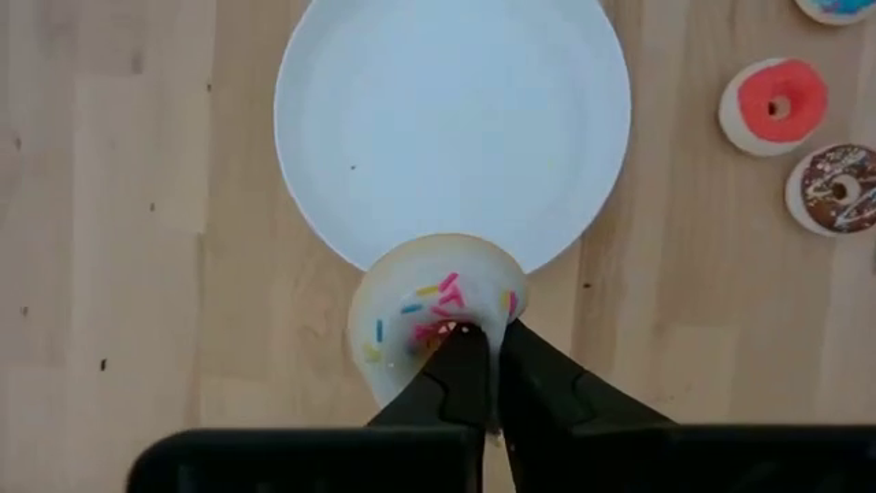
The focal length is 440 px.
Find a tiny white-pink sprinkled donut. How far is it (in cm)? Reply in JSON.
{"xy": [427, 314], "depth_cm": 10.4}
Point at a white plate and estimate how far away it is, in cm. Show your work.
Pixel: (452, 123)
Edge pixels: (275, 136), (627, 136)
Span in pixels = 627 - 275 = 352 px
True span ~ 20.2 cm
Distance from the camera = focal length * true span / span in pixels = 440 * 20.2 / 352 = 25.2 cm
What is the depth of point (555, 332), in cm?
27.8
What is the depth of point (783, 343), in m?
0.27
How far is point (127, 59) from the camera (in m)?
0.28
